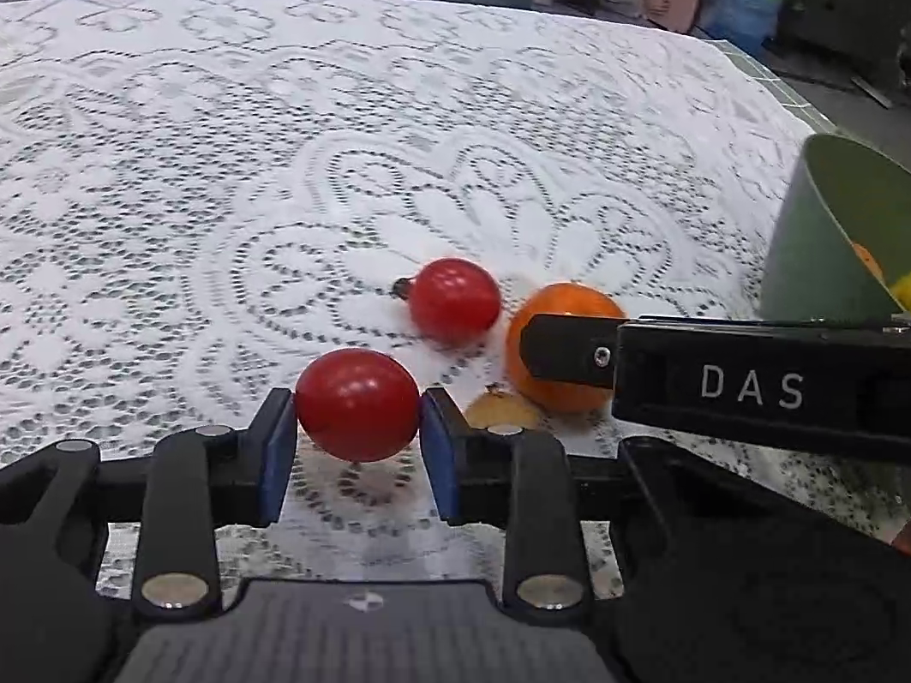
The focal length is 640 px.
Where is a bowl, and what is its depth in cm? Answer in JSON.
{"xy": [849, 193], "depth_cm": 27.5}
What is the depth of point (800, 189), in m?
0.216
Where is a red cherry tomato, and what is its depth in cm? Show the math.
Location: (354, 398)
Opposite edges: (357, 348), (357, 461)
Size in the image = 461 − 348 = 113 px
Physical size ≈ 2.7 cm
Distance = focal length × physical size / size in the image = 640 × 2.7 / 113 = 15.3 cm
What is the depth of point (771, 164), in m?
0.410
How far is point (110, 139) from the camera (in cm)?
27.8
